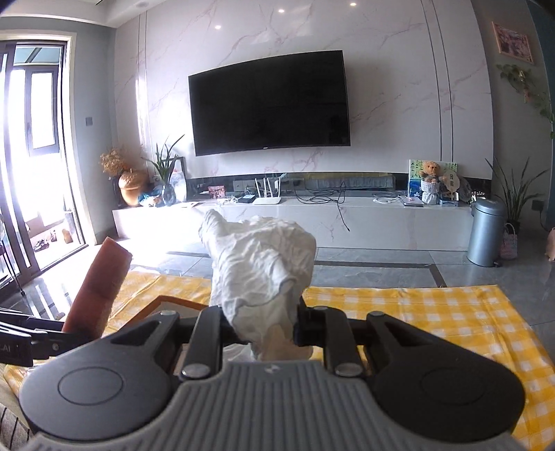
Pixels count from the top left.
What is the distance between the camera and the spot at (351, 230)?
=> Estimated at 1.68 meters.
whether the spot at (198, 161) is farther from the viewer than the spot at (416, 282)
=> Yes.
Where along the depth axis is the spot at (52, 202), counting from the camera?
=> I'd say 2.58 meters.
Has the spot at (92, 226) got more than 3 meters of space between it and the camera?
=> No.
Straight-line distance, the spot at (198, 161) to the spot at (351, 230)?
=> Somewhere around 1.36 meters.
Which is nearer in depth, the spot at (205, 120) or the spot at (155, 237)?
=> The spot at (205, 120), it seems.
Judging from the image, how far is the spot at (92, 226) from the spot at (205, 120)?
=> I'd say 1.61 meters.
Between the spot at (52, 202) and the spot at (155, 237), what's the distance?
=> roughly 2.05 meters
